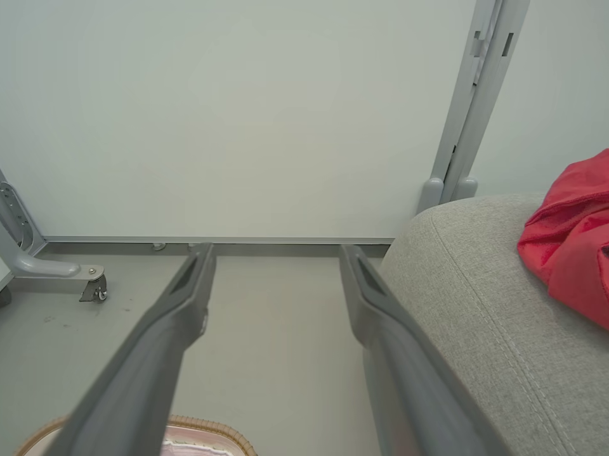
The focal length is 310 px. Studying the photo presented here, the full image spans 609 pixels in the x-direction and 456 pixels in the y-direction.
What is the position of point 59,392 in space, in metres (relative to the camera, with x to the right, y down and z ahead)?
(-0.444, 0.304, 0.508)

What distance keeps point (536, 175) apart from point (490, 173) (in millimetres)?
94

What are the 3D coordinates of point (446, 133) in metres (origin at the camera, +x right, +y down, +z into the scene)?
(0.273, -0.182, 0.634)

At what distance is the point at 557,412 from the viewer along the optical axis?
0.709 feet

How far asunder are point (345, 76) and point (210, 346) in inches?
22.44

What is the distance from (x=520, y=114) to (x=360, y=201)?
1.082 ft

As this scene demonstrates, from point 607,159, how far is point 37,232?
104.9 centimetres

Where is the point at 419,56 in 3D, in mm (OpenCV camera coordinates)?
(194, -292, 550)

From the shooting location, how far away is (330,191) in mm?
696

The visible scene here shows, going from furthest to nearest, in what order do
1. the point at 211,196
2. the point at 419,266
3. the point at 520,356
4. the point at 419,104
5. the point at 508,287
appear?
1. the point at 211,196
2. the point at 419,104
3. the point at 419,266
4. the point at 508,287
5. the point at 520,356

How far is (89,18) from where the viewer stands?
47.5 centimetres

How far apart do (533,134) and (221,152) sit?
608 mm

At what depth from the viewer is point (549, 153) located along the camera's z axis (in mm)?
662

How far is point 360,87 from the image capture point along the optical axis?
57.3 centimetres

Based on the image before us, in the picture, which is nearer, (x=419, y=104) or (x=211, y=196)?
(x=419, y=104)

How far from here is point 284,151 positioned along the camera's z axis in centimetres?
63.6

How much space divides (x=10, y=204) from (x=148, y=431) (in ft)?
2.948

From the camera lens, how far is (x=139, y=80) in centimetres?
53.9

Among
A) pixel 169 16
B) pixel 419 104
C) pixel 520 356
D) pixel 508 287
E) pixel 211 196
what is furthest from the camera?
pixel 211 196

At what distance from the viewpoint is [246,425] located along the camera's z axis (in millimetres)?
494

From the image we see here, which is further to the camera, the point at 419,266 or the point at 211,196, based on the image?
the point at 211,196

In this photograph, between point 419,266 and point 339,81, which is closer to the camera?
point 419,266

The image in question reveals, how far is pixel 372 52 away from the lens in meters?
0.542
